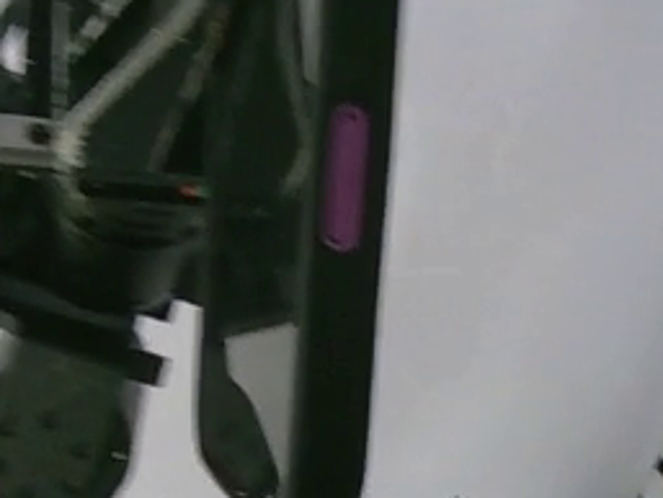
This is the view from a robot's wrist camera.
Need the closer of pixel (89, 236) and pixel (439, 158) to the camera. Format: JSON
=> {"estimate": "pixel (89, 236)"}
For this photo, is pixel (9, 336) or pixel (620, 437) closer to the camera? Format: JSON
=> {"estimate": "pixel (9, 336)"}
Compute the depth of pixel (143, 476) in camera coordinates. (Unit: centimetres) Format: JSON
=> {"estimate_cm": 72.9}
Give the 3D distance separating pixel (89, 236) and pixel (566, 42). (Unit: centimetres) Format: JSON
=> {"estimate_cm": 42.6}
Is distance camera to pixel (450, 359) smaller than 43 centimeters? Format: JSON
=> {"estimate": false}
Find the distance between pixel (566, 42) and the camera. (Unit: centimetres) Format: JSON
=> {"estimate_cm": 67.2}
